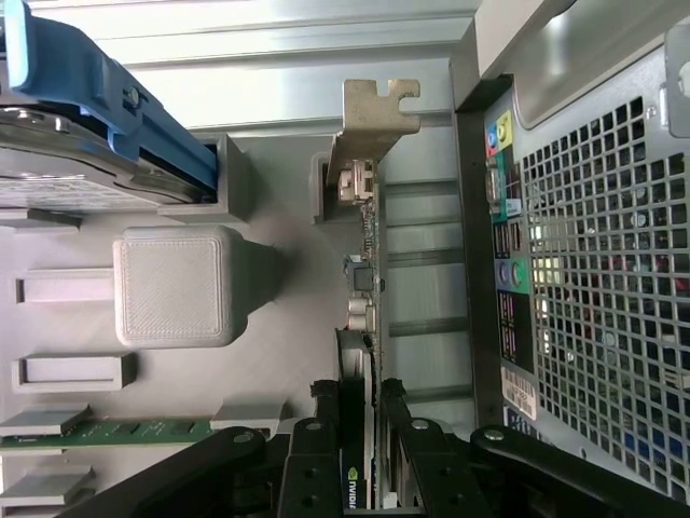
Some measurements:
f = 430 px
**Question:** Compute the depth of the point at [40, 455] in camera coordinates.
1: 0.43 meters 2: 0.24 meters 3: 0.07 meters 4: 0.13 meters
**Answer:** 2

**Question:** which one closer to camera, the point at [485, 363] or the point at [135, 258]?
1: the point at [135, 258] 2: the point at [485, 363]
**Answer:** 1

**Question:** How far away from the viewer does the point at [97, 205] sit?
1: 0.39 meters 2: 0.20 meters
**Answer:** 2

**Question:** how far away is the point at [313, 39] from the camera in this shot
1: 0.24 meters 2: 0.38 meters 3: 0.60 meters
**Answer:** 1

**Question:** what depth is the point at [426, 63] at
1: 0.45 meters 2: 0.83 meters 3: 0.24 meters 4: 0.13 meters
**Answer:** 3

**Question:** How far from the camera would you say the point at [327, 227] is?
1: 0.15 meters 2: 0.24 meters
**Answer:** 2

**Question:** Using depth, how far is the point at [135, 258] from the point at [485, 363]?
1: 0.19 meters 2: 0.34 meters
**Answer:** 1

